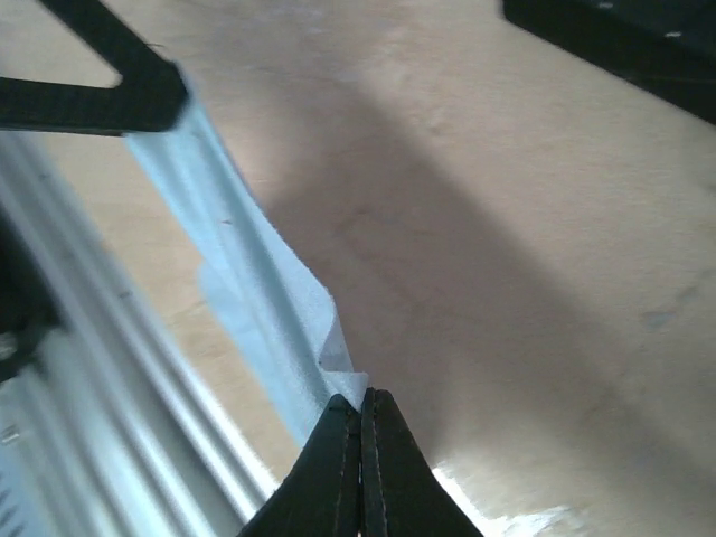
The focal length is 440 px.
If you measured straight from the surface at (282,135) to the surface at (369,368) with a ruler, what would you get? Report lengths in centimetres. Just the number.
11.1
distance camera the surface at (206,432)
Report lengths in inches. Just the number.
7.8
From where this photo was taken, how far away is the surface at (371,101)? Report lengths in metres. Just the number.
0.184
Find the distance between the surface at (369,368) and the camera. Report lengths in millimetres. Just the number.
171
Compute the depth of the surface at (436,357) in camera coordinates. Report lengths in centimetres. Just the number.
16.1
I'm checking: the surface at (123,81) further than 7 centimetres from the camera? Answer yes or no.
yes
